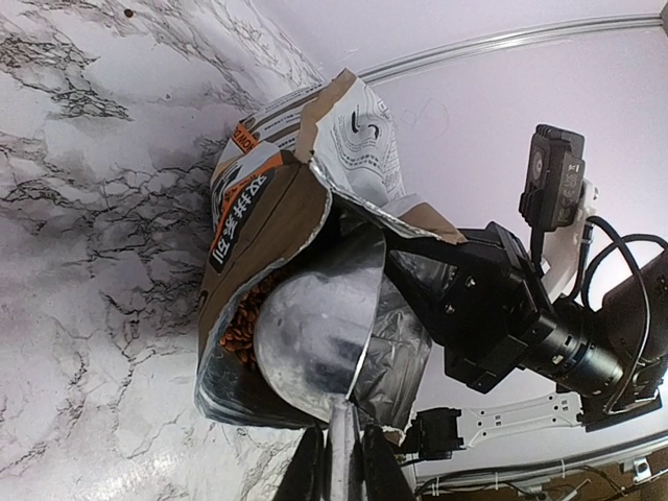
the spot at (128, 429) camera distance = 169mm
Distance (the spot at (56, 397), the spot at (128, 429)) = 52mm
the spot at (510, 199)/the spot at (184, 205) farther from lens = The spot at (510, 199)
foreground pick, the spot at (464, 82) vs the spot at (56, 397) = The spot at (56, 397)
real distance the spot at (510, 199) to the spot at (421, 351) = 610mm
